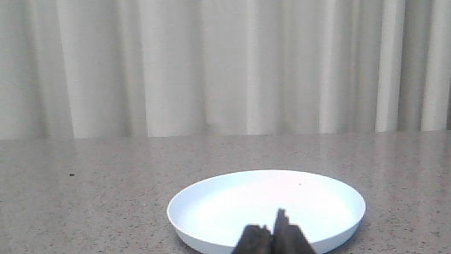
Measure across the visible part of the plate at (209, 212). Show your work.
Physical size ≈ 17.7 cm
Edge pixels: (169, 218), (365, 207)
Size in pixels = √((365 − 169)² + (218 − 207)²) = 196 px
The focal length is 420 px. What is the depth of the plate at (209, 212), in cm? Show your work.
Depth = focal length × physical size ÷ size in pixels = 420 × 17.7 ÷ 196 = 37.9 cm
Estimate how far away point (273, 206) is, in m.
0.434
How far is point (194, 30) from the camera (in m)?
0.716
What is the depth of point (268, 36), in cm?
71.2
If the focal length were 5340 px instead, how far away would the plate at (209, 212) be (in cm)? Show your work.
Depth = focal length × physical size ÷ size in pixels = 5340 × 17.7 ÷ 196 = 482.2 cm
